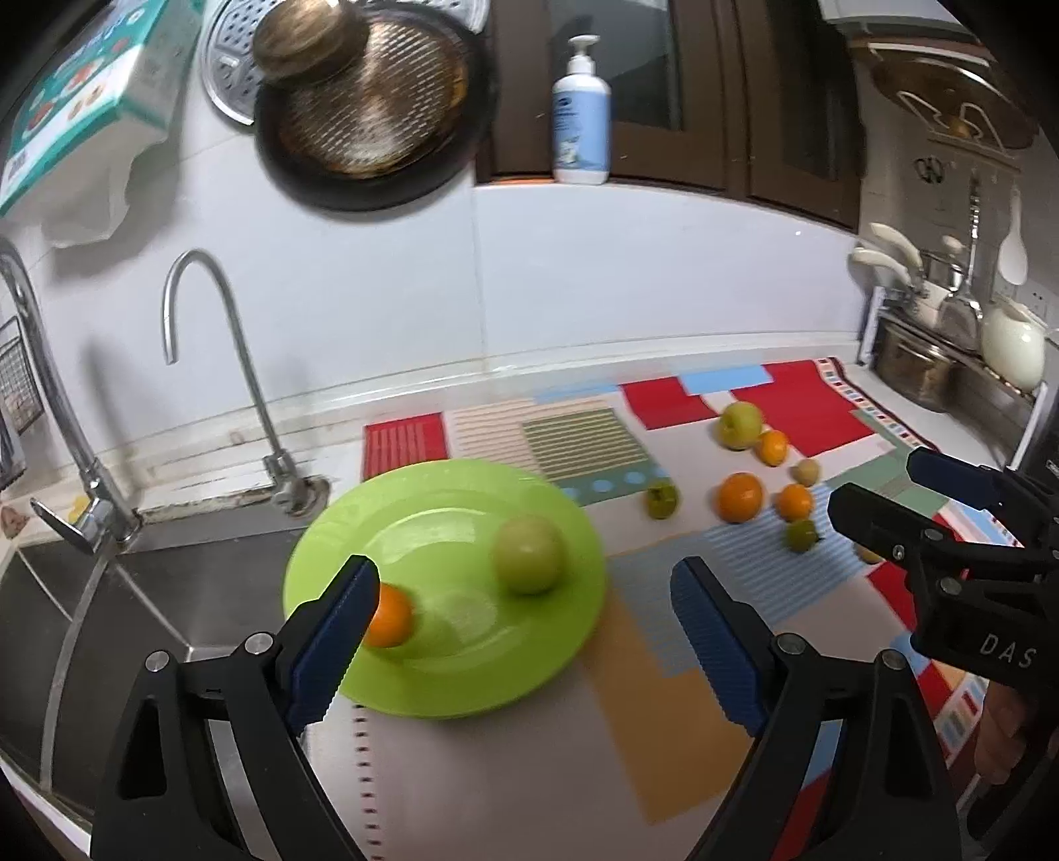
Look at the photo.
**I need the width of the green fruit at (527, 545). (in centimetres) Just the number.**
4.6

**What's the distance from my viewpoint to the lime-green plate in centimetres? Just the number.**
22.6

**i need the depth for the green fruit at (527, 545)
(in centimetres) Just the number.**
24.0

